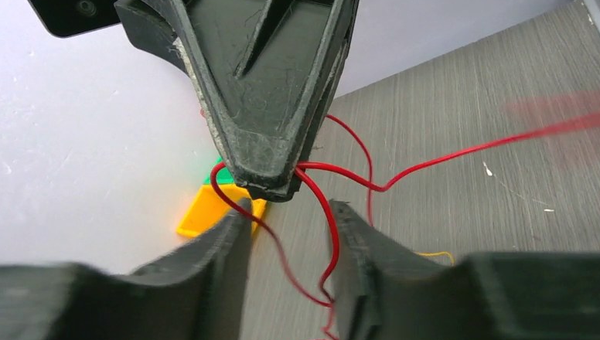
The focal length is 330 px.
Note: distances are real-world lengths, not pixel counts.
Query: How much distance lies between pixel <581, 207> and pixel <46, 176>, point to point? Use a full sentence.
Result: The direct distance between pixel <581, 207> and pixel <46, 176> works out to 0.754 m.
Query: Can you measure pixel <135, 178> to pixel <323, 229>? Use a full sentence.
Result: A straight line from pixel <135, 178> to pixel <323, 229> would be 0.399 m long.
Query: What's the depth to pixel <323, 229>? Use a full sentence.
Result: Pixel <323, 229> lies at roughly 0.556 m from the camera.
